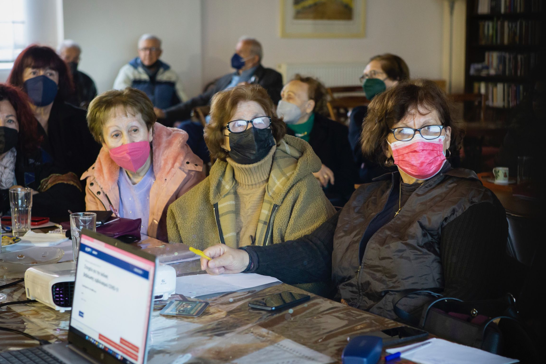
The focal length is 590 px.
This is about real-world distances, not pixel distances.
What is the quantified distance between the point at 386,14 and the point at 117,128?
5864 millimetres

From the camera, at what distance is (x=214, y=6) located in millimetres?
6415

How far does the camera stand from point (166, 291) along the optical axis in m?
1.43

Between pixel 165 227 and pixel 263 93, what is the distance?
0.68 meters

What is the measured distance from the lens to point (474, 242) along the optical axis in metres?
1.51

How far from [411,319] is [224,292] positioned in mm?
464

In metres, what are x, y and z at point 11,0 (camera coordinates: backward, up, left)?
(-5.47, 1.69, 2.42)

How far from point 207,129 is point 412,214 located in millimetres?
856

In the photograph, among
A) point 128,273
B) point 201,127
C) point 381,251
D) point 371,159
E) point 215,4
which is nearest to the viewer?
point 128,273

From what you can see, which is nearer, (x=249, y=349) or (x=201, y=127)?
(x=249, y=349)

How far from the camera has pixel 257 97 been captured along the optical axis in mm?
2105

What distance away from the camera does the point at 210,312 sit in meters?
1.35

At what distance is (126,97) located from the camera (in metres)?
2.39

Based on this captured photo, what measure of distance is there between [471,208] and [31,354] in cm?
108

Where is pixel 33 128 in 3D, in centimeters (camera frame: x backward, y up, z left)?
(-273, 24, 110)

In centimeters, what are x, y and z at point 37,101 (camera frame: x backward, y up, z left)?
(-306, 42, 122)

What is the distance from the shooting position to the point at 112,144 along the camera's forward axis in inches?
92.8

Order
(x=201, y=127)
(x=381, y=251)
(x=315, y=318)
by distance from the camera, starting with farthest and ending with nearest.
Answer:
(x=201, y=127) > (x=381, y=251) > (x=315, y=318)

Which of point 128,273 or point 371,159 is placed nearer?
point 128,273

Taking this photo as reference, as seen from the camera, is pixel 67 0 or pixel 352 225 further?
pixel 67 0

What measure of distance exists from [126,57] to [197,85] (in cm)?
81

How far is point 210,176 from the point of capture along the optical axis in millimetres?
2101

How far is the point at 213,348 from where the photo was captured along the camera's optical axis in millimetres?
1149
